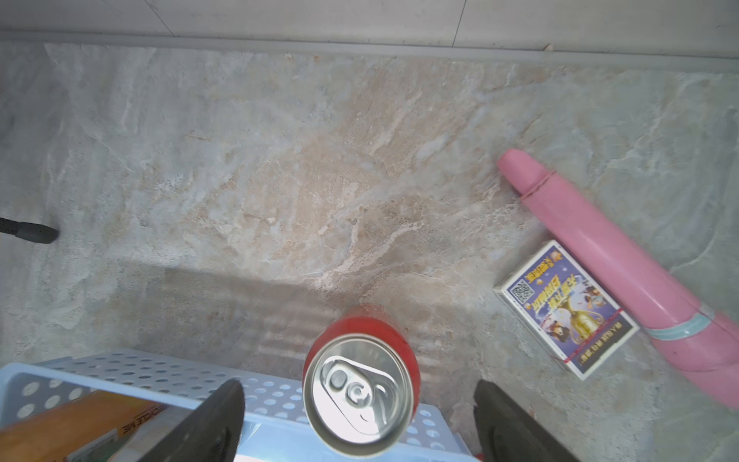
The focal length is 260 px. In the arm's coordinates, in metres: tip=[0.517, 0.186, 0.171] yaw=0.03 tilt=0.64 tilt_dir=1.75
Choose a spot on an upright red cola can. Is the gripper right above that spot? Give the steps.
Upright red cola can: pixel (358, 395)
Where the gripper would land: (367, 365)
Offset right in the image ~ -0.004 m
Offset up in the image ~ -0.013 m
Image right, in the arm's axes = (cos(yaw), sin(yaw)) = (cos(0.03), sin(0.03)) = (1.000, 0.030)
Image up, in the arm's axes = (-sin(yaw), cos(yaw)) = (-0.030, 1.000)
Move = offset right * image right + offset up * image up = -0.004 * (1.000, 0.030) + (-0.013) * (-0.030, 1.000) = (-0.004, -0.013) m
Goal = tip + move = (0.517, 0.186) + (-0.004, -0.013) = (0.513, 0.173) m
Distance to move = sqrt((-0.004)**2 + (-0.013)**2) = 0.014 m
Lined up (within 0.02 m)? 0.014 < 0.02, so yes
